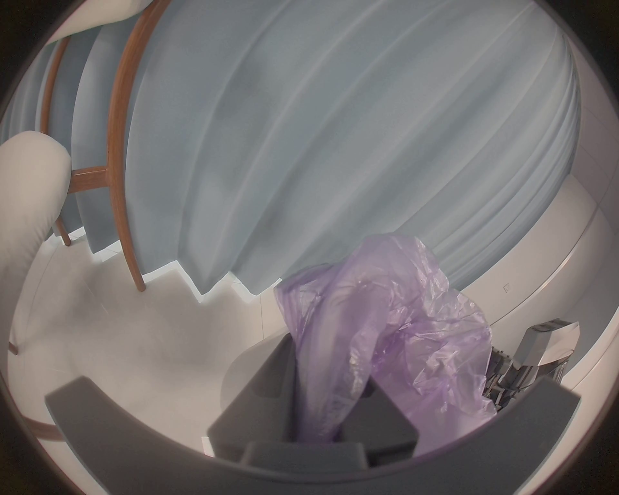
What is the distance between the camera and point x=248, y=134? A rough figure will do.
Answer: 22 cm
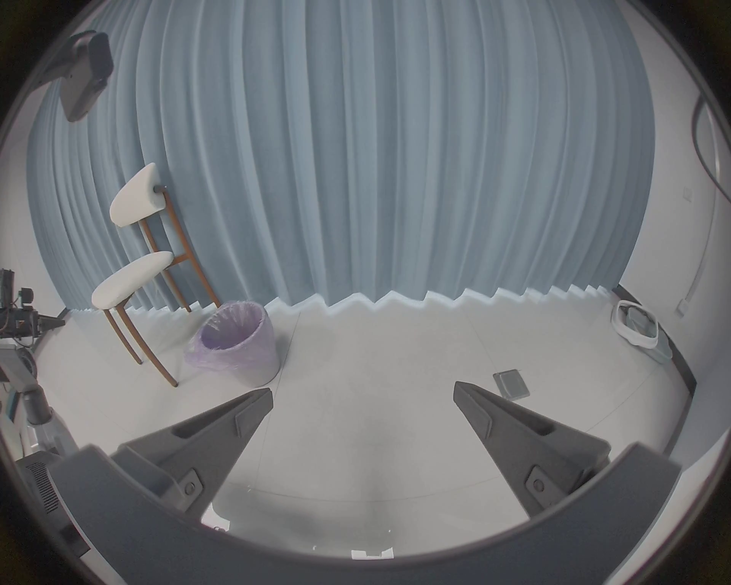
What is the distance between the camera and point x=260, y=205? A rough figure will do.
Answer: 63 cm
